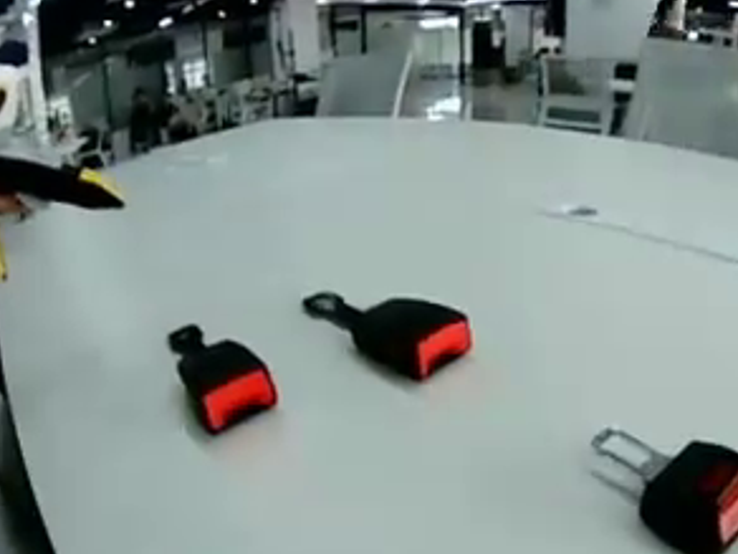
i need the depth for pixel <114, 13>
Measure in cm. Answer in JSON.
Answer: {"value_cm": 601.6}
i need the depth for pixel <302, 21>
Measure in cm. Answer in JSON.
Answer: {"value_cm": 668.3}
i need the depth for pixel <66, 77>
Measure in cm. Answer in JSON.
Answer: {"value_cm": 598.8}
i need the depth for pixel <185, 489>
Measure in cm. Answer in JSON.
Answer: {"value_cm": 26.0}
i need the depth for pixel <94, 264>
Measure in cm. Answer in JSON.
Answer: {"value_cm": 65.1}
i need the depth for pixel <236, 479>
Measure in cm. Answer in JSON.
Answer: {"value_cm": 26.4}
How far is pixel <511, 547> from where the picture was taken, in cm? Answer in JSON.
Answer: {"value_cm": 19.9}
